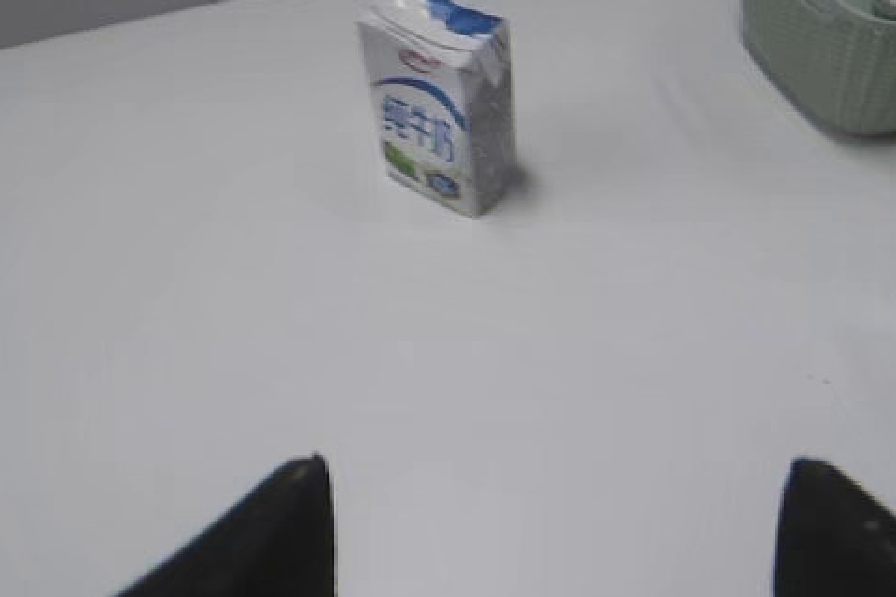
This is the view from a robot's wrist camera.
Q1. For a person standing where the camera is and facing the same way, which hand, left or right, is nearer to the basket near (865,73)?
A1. right

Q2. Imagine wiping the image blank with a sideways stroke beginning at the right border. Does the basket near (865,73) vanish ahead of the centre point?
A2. yes

